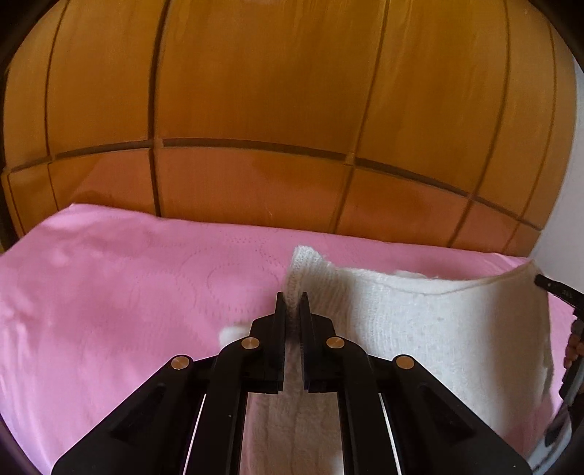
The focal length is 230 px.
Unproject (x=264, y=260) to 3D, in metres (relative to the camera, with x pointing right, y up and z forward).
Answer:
(-0.038, -0.029, 0.347)

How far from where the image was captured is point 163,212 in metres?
0.420

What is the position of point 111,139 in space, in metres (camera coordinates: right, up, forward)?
(-0.358, 0.206, 0.307)

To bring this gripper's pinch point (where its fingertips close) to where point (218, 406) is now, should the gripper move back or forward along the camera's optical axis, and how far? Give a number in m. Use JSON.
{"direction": "back", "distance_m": 0.083}

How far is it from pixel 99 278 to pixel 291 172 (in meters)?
0.374

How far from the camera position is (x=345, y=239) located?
0.442 metres

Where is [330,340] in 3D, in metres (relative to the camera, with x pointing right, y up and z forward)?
(0.016, -0.038, 0.079)

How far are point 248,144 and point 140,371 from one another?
1.230ft

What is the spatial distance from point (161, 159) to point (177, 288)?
256 millimetres

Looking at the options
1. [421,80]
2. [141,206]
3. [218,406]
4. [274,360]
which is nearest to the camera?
[218,406]

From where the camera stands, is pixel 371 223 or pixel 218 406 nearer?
pixel 218 406

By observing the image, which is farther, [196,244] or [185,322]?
[196,244]

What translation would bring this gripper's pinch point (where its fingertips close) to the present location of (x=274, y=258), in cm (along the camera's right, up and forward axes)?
(-2.3, 0.9, 22.5)

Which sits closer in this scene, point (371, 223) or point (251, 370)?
point (251, 370)

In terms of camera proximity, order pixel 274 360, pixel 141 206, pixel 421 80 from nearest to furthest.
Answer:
pixel 274 360, pixel 421 80, pixel 141 206

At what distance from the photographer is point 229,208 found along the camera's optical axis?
0.433m

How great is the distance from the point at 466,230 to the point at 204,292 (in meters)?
0.692

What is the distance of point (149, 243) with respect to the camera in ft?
1.069

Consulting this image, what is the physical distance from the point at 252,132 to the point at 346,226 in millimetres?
277

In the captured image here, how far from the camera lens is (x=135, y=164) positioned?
1.147ft

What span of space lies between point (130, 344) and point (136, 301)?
2.52 inches

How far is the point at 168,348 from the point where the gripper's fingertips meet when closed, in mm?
163

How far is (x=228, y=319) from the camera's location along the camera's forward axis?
24.2 centimetres

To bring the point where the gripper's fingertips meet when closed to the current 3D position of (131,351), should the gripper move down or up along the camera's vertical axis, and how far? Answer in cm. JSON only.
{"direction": "down", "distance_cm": 8.3}

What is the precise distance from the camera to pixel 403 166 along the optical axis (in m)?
0.404

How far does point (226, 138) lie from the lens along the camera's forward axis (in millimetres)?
355

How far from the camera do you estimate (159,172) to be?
37.1cm
